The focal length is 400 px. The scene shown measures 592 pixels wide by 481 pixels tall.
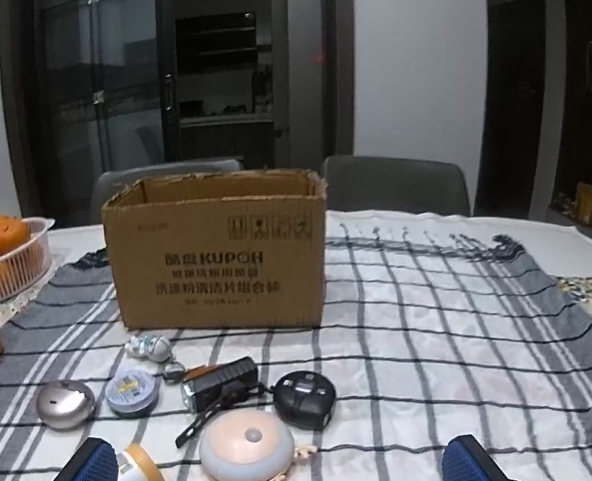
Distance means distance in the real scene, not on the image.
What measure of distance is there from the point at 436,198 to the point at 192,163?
56.7cm

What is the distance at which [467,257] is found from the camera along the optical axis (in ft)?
2.113

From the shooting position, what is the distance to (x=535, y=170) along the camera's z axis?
2736mm

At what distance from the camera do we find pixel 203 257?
0.397m

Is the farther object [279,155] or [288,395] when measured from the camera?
[279,155]

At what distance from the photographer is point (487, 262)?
624 millimetres

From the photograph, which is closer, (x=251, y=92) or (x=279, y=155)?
(x=279, y=155)

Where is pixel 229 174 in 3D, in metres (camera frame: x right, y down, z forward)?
(-0.086, -0.089, 0.515)

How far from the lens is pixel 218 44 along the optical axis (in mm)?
3316

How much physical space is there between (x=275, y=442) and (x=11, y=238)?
1.733 feet

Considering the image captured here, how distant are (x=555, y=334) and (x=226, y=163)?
2.339 feet

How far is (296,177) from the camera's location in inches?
20.27

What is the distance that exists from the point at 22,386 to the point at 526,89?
11.612 feet

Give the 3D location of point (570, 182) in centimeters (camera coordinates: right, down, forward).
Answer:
(206.0, -55.7, 246.4)

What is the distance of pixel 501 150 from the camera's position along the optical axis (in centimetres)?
316.5

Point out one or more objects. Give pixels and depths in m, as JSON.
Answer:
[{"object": "round blue tin", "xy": [132, 393], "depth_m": 0.307}, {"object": "pink round lamp", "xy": [247, 449], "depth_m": 0.242}, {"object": "small trinket", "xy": [148, 347], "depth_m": 0.371}, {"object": "open cardboard box", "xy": [216, 254], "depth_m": 0.396}, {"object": "black flashlight", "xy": [220, 383], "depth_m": 0.316}, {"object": "silver oval case", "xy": [66, 405], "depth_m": 0.279}]

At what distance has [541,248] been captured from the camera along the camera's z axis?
0.712 meters

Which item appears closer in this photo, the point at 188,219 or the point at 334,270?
the point at 188,219
